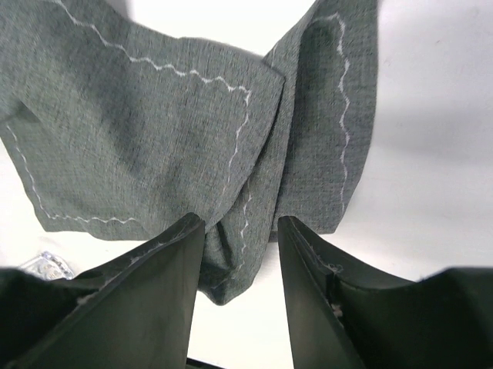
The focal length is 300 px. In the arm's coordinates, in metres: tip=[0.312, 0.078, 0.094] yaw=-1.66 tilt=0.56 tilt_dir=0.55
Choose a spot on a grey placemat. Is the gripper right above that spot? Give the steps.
Grey placemat: pixel (135, 127)
Where the gripper would land: (271, 176)
Gap right in the image ≈ -0.103 m
Gap up in the image ≈ 0.025 m
Image right, in the arm's axes = (cos(yaw), sin(yaw)) = (cos(-1.66), sin(-1.66)) = (-0.089, -0.996)
Image up, in the arm's axes = (-sin(yaw), cos(yaw)) = (0.996, -0.089)
Move = gap right * image right + gap up * image up = -0.103 * (-0.089, -0.996) + 0.025 * (0.996, -0.089) = (0.034, 0.100) m
Goal = tip + move = (0.312, 0.078) + (0.034, 0.100) = (0.346, 0.178) m
Distance to move = sqrt(0.034^2 + 0.100^2) = 0.106 m
Lined up (within 0.02 m)? 0.106 >= 0.02, so no
